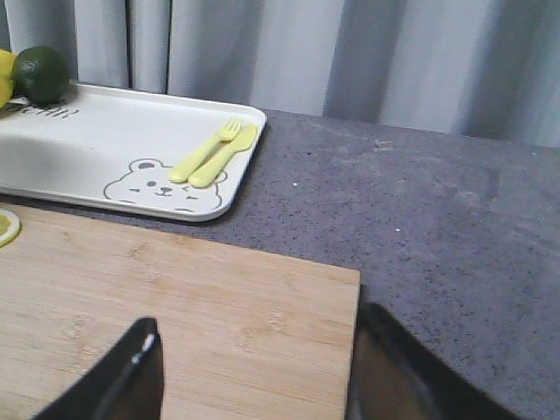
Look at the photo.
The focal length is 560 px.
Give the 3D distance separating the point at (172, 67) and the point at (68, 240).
about 39.0 cm

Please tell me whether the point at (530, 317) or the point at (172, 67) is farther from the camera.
the point at (172, 67)

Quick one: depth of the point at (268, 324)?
about 37.7 cm

